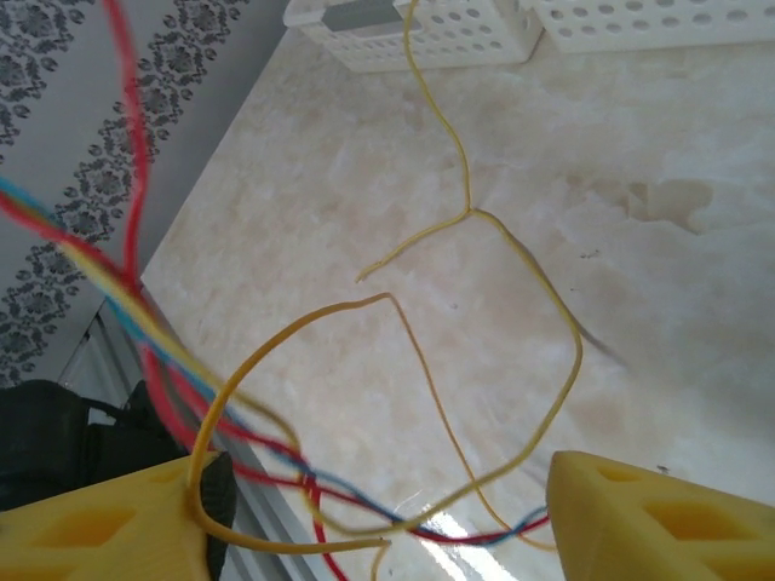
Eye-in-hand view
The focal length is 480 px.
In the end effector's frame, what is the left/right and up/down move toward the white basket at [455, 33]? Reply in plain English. In gripper coordinates, pointing the fingers straight at the white basket at [455, 33] calls for a shift of 47mm right and 93mm up.
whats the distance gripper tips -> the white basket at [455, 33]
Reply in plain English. The straight-line distance between the gripper tips and the white basket at [455, 33] is 313mm.
